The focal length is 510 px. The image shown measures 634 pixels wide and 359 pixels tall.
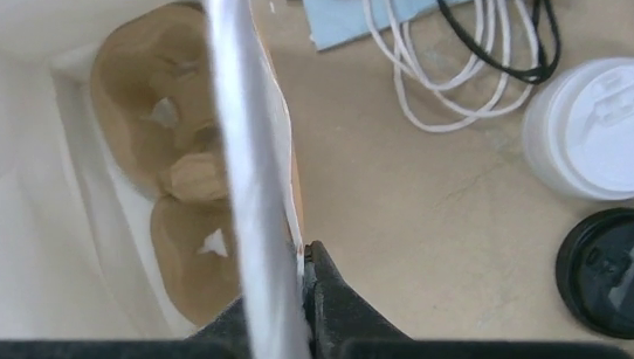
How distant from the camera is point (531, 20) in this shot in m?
0.366

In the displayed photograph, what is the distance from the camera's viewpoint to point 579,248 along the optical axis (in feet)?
1.142

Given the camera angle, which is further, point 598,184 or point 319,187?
point 319,187

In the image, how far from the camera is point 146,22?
11.21 inches

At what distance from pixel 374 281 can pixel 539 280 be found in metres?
0.119

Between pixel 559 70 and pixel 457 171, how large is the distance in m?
0.099

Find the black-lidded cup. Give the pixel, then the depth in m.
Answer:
(628,274), 0.342 m

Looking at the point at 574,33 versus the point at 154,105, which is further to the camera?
the point at 574,33

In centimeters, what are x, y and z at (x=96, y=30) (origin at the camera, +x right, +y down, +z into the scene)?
(-12.4, -8.3, 28.4)

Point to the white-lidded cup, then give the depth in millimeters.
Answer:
[607, 125], 317 millimeters

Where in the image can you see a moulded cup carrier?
[176, 144]

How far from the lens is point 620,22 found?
0.359 metres

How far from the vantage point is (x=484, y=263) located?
375 millimetres

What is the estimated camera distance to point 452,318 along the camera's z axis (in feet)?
1.239

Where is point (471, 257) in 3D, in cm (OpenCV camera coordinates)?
(11.4, 5.8, 37.6)

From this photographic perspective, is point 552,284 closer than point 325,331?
No

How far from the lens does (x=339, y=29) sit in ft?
1.257

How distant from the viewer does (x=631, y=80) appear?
310mm

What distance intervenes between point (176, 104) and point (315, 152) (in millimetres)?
117

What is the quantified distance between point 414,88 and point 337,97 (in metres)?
0.058
